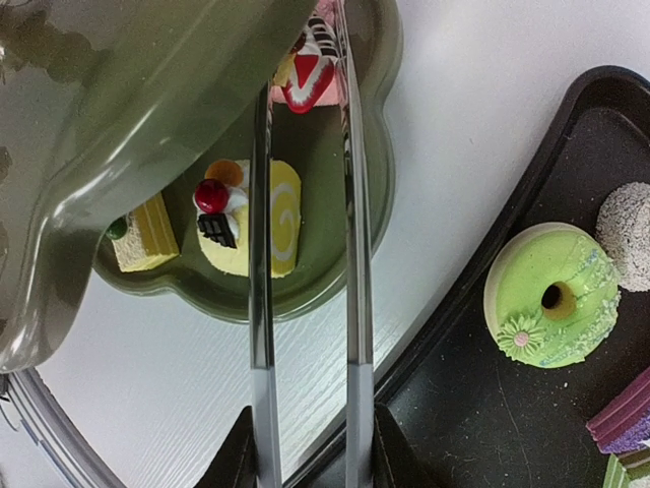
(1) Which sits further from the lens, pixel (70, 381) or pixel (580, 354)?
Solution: Pixel (70, 381).
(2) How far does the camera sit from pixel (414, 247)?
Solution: 6.9 inches.
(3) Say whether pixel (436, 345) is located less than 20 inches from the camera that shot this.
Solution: Yes.
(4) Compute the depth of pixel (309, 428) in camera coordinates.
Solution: 7.8 inches.
